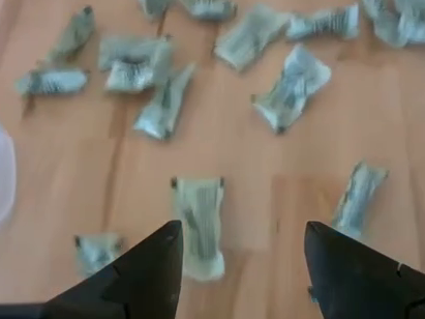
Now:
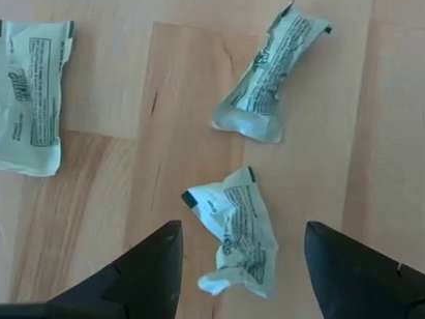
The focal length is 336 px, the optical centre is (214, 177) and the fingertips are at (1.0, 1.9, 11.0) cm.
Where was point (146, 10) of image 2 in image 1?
[267, 168]
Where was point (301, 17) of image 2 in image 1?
[370, 168]
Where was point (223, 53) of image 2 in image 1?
[320, 191]
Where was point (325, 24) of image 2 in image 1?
[384, 172]
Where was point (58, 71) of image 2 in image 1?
[215, 209]
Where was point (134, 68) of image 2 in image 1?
[263, 204]
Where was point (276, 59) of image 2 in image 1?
[360, 194]
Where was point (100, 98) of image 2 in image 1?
[243, 225]
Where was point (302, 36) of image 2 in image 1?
[373, 180]
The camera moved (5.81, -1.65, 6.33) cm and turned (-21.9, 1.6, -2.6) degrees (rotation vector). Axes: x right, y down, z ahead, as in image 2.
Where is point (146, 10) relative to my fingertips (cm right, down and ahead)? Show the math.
Same point in image 1: (267, 168)
Lens distortion: small
Corrected for the turn = (267, 168) rotated by (21.9, -1.6, 2.6) degrees = (265, 34)
Disparity in x = 265 - 146 = 119 px
Pixels from centre = 265 - 214 = 51 px
Depth = (focal length * move right - pixels from centre * move ahead) / disparity = (336 * 5.81 - 51 * 6.33) / 119 = (1952.16 - 322.83) / 119 = 1629.33 / 119 = 13.7 cm
Right of the camera = (x - centre x) * depth / focal length = (146 - 214) * 13.7 / 336 = -2.8 cm
Down from the camera = (y - centre y) * depth / focal length = (10 - 177) * 13.7 / 336 = -6.8 cm
From the fingertips = (right, down, depth) - fingertips = (-2.8, -6.8, 13.7) - (1.0, 1.9, 11.0) = (-3.8, -8.7, 2.7) cm
Between the fingers? no
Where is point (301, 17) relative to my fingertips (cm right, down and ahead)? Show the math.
Same point in image 1: (370, 168)
Lens distortion: small
Corrected for the turn = (370, 168) rotated by (21.9, -1.6, 2.6) degrees = (375, 40)
Disparity in x = 375 - 301 = 74 px
Pixels from centre = 375 - 214 = 161 px
Depth = (focal length * move right - pixels from centre * move ahead) / disparity = (336 * 5.81 - 161 * 6.33) / 74 = (1952.16 - 1019.13) / 74 = 933.03 / 74 = 12.6 cm
Right of the camera = (x - centre x) * depth / focal length = (301 - 214) * 12.6 / 336 = 3.3 cm
Down from the camera = (y - centre y) * depth / focal length = (17 - 177) * 12.6 / 336 = -6.0 cm
From the fingertips = (right, down, depth) - fingertips = (3.3, -6.0, 12.6) - (1.0, 1.9, 11.0) = (2.3, -7.9, 1.6) cm
Between the fingers? no
